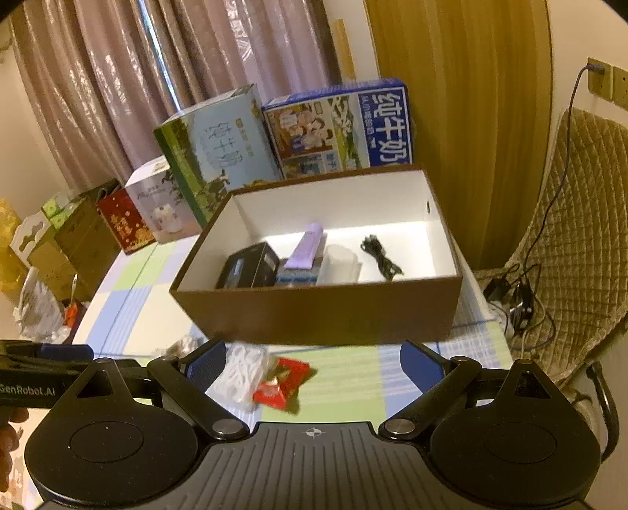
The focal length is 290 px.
What distance separates the red snack packet near [273, 392] from the camera? Report lengths in m. Answer: 0.317
How much is the width of the red snack packet near [273, 392]? Report lengths in m. Answer: 0.038
At what distance from the camera does the brown box near [391, 204] appear? Report lengths in m. Answer: 0.483
